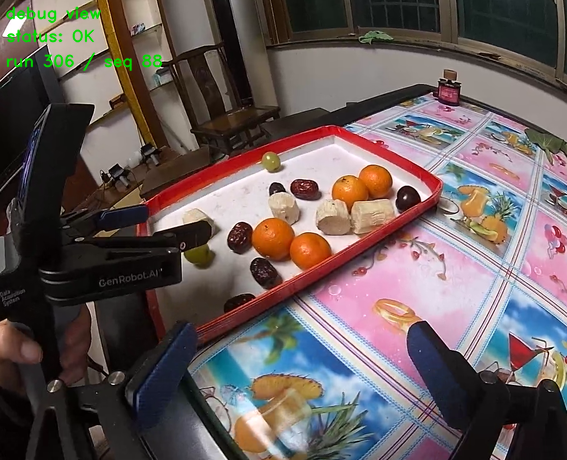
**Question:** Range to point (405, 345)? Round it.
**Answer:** 15 centimeters.

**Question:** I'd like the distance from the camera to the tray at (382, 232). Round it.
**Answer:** 21 centimeters.

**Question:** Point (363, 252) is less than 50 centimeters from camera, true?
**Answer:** Yes.

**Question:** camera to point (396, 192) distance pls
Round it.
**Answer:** 27 centimeters.

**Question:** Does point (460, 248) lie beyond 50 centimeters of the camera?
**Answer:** No.

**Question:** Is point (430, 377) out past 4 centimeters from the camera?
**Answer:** Yes.

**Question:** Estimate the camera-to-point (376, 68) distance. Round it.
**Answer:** 126 centimeters.

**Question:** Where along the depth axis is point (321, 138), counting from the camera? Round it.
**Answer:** 37 centimeters.

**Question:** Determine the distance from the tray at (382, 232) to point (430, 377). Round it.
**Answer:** 15 centimeters.

